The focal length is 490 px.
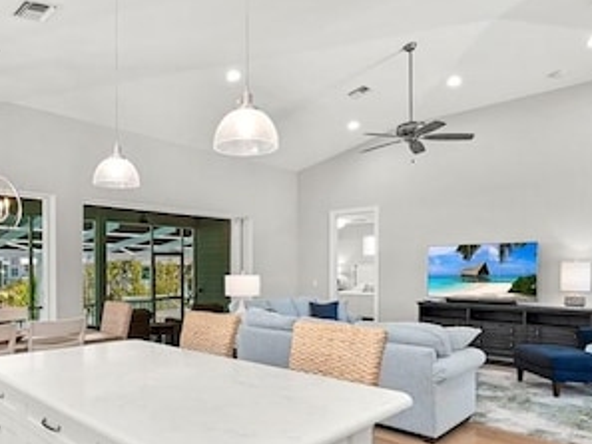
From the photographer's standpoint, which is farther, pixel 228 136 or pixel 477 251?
pixel 477 251

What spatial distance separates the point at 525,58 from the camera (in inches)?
259

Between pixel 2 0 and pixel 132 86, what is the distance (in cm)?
262

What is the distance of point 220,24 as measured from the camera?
393 cm

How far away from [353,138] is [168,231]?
132 inches

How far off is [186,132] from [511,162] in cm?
450

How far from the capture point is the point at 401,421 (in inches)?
155

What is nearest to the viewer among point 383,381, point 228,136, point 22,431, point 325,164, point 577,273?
point 22,431

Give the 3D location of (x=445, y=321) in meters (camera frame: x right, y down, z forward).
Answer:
(2.00, 1.47, 7.52)

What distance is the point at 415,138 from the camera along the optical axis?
5649 mm

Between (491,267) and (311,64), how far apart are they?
387 centimetres

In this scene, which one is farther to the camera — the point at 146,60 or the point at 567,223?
the point at 567,223

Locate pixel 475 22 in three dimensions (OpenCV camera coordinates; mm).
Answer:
(1626, -1900, 5543)

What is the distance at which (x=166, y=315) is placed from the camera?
738 centimetres

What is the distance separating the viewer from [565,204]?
7.34 metres

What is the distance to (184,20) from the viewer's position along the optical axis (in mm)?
3699

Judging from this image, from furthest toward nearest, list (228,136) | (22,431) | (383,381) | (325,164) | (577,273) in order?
1. (325,164)
2. (577,273)
3. (383,381)
4. (228,136)
5. (22,431)

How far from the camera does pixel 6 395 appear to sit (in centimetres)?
192

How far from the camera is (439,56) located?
20.7 ft

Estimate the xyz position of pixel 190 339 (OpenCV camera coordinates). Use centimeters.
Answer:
(-77, 84, 335)

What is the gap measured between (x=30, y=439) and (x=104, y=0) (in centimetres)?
268

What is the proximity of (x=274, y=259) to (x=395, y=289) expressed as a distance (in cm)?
206

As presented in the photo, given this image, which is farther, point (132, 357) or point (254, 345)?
point (254, 345)
